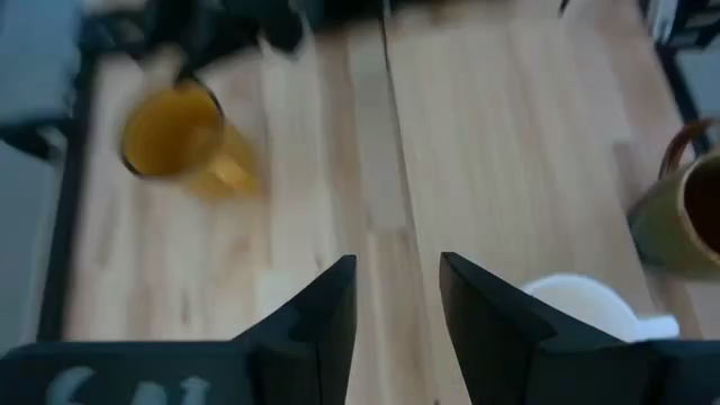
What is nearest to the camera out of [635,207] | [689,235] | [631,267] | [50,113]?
[689,235]

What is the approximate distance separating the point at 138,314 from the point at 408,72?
1.279 feet

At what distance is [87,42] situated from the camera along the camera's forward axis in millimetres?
484

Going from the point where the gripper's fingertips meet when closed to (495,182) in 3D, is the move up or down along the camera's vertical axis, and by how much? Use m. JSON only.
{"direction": "up", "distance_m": 0.041}

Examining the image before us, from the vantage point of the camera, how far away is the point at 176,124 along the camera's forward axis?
1.224 feet

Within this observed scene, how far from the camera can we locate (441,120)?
1.175 feet

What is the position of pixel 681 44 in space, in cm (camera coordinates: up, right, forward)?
(17.5, 34.4, 39.1)

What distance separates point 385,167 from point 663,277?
0.292m

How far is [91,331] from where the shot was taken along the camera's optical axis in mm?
397

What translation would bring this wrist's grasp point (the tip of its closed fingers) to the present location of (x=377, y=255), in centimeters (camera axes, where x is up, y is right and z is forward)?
(-3.3, 0.4, 27.3)

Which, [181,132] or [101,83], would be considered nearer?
[181,132]

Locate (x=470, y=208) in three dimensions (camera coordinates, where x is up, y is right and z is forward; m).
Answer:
(-0.002, 0.099, 0.336)

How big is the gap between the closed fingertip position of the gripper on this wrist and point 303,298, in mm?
41

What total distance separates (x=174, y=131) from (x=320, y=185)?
0.524ft

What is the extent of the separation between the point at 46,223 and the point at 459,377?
48.7 centimetres

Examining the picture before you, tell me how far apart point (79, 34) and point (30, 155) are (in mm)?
172

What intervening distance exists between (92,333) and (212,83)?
319 mm

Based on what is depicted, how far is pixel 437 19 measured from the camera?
385mm

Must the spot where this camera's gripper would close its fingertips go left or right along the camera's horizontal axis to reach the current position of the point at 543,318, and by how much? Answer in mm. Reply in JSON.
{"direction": "right", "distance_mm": 22}

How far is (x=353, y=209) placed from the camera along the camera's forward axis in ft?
1.302

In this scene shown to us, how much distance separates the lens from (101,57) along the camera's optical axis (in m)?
0.484

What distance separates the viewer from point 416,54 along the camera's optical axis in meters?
0.379

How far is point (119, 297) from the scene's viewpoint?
1.322 ft

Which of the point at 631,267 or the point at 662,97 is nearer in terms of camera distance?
the point at 631,267

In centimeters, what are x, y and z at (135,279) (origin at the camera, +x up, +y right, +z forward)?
(-8.2, -25.6, 40.6)

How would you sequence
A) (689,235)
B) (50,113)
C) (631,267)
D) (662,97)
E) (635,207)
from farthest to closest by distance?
(50,113) → (662,97) → (635,207) → (631,267) → (689,235)
